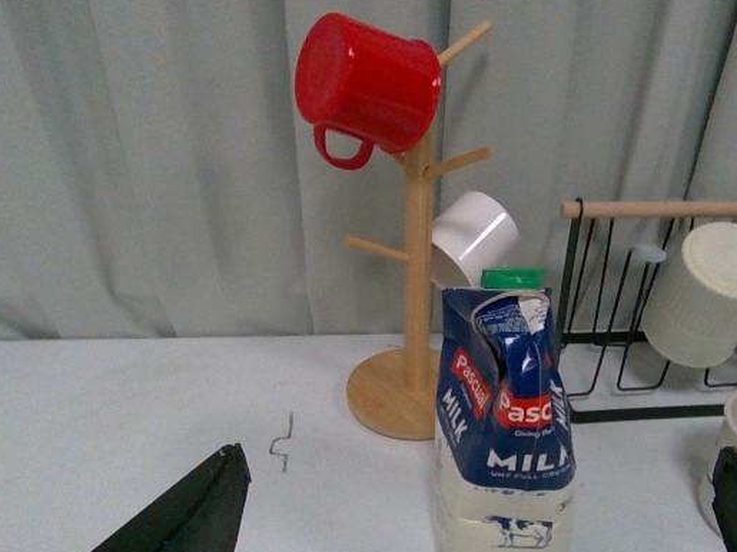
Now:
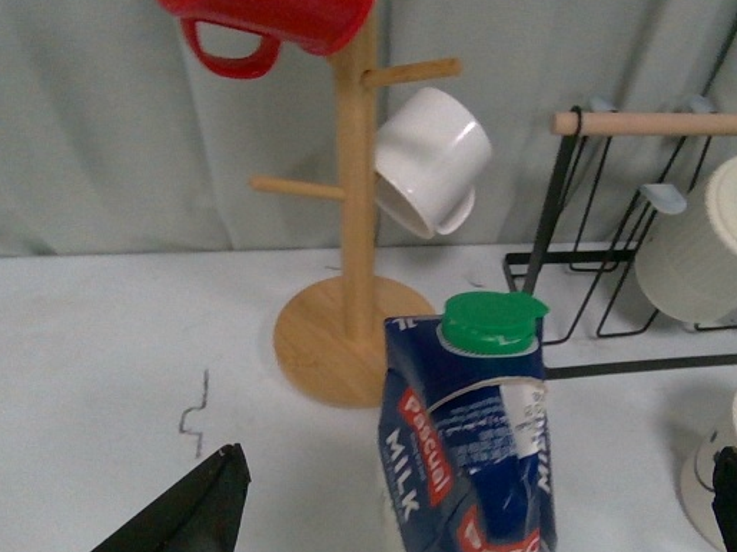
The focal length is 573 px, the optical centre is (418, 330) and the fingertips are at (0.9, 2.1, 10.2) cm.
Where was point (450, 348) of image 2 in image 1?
[485, 289]
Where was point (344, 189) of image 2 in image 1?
[409, 253]
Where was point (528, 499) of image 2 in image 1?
[539, 363]
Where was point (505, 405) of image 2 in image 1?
[522, 308]
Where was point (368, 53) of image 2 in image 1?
[429, 156]
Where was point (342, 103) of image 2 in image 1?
[410, 189]
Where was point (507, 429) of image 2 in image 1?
[523, 318]
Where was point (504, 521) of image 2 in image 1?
[523, 384]
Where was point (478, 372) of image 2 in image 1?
[504, 294]
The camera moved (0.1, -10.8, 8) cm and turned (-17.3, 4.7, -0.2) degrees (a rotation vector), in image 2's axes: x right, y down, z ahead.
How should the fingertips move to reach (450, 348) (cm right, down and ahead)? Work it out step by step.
In image 1: (485, 289)
Lens distortion: small
Corrected for the turn = (485, 289) rotated by (17.3, -4.7, 0.2) degrees = (441, 106)
Parallax in y = 106 - 348 = -242 px
Pixels from centre = 106 - 330 = -224 px
Depth = (focal length × move down - pixels from centre × move ahead) / parallax = (573 × (-10.8) - (-224) × 8) / (-242) = (-6188.4 - (-1792)) / (-242) = -4396.4 / (-242) = 18.2 cm
Right of the camera = (x - centre x) × depth / focal length = (450 - 418) × 18.2 / 573 = 1.0 cm
Down from the camera = (y - centre y) × depth / focal length = (348 - 330) × 18.2 / 573 = 0.6 cm
Offset = (right, down, depth) - fingertips = (1.0, 0.6, 18.2) - (0.9, 2.1, 10.2) = (0.1, -1.5, 8.0) cm
If I closed now, would that point be between the fingertips? no
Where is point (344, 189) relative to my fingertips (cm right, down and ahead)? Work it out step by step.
In image 1: (409, 253)
Lens distortion: small
Corrected for the turn = (409, 253) rotated by (17.3, -4.7, 0.2) degrees = (359, 62)
Parallax in y = 62 - 189 = -127 px
Pixels from centre = 62 - 330 = -268 px
Depth = (focal length × move down - pixels from centre × move ahead) / parallax = (573 × (-10.8) - (-268) × 8) / (-127) = (-6188.4 - (-2144)) / (-127) = -4044.4 / (-127) = 31.8 cm
Right of the camera = (x - centre x) × depth / focal length = (344 - 418) × 31.8 / 573 = -4.1 cm
Down from the camera = (y - centre y) × depth / focal length = (189 - 330) × 31.8 / 573 = -7.8 cm
Offset = (right, down, depth) - fingertips = (-4.1, -7.8, 31.8) - (0.9, 2.1, 10.2) = (-5.0, -9.9, 21.6) cm
If I closed now, would that point be between the fingertips? no
